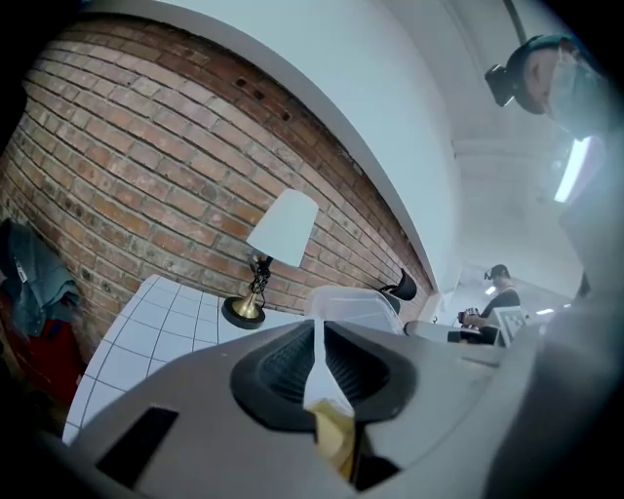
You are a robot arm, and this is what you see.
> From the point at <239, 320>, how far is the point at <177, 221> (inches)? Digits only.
13
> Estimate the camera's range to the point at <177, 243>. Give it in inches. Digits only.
13
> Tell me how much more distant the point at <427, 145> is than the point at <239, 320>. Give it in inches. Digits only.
14
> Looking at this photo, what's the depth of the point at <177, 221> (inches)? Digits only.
13
